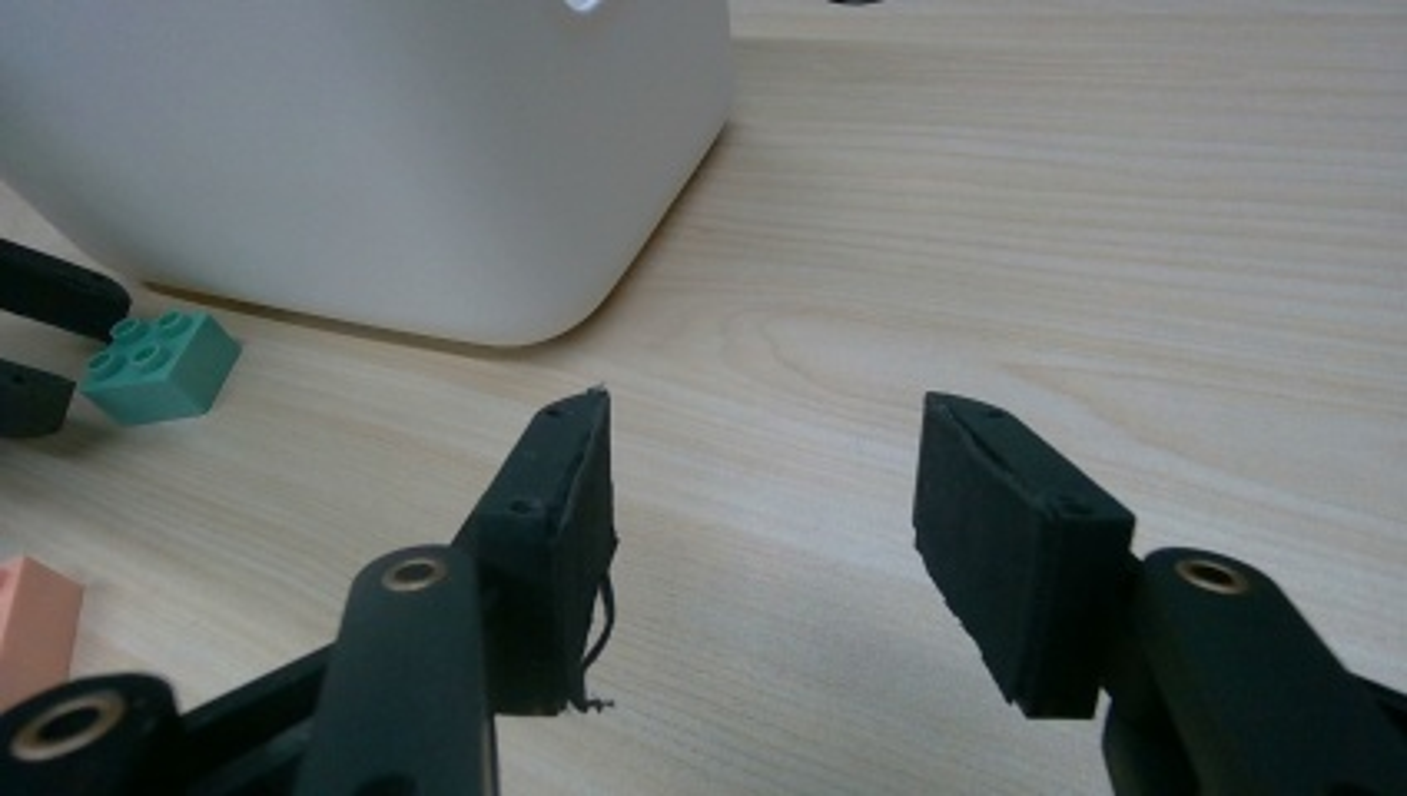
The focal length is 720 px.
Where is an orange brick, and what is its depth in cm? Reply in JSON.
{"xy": [41, 598], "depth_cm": 18.2}
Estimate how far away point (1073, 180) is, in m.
0.241
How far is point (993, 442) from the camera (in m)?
0.083
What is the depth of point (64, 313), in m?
0.240
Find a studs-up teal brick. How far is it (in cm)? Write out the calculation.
Pixel: (154, 379)
Endpoints: (159, 316), (159, 419)
Size in the image = 419 - 316 = 103 px
Actual size ~ 3.4 cm
Distance from the camera = focal length * actual size / size in the image = 720 * 3.4 / 103 = 23.8 cm
